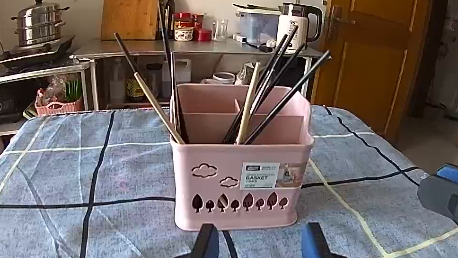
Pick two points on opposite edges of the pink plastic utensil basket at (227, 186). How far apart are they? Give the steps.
Real span ≈ 13.7 cm
Edge pixels: (173, 157), (308, 157)
Span in the image = 308 - 173 = 135 px
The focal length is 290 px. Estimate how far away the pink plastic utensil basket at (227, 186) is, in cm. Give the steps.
Depth = focal length × real span / span in the image = 290 × 13.7 / 135 = 29.4 cm
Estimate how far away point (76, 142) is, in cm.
44.2
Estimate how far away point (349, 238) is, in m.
0.326
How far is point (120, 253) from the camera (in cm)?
26.5
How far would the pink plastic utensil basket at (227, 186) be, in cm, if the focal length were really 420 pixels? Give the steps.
Depth = focal length × real span / span in the image = 420 × 13.7 / 135 = 42.6 cm
